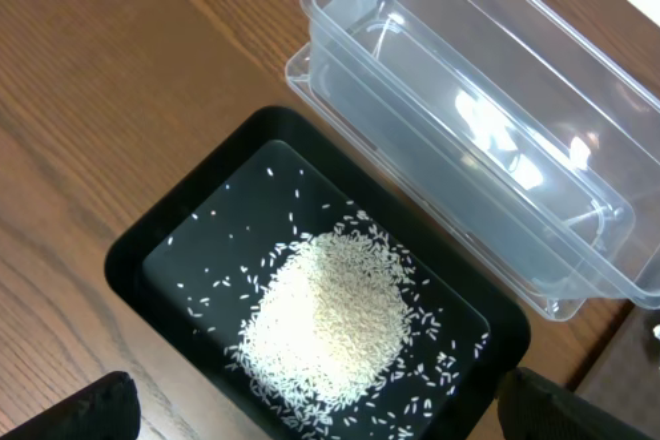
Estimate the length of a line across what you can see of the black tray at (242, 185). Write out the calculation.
Real span ≈ 28.3 cm
Edge pixels: (186, 178), (465, 438)
Span in the image = sqrt((465 - 186)^2 + (438 - 178)^2) = 381 px
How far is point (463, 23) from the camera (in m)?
0.371
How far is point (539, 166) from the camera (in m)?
0.391
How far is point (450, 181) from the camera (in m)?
0.327
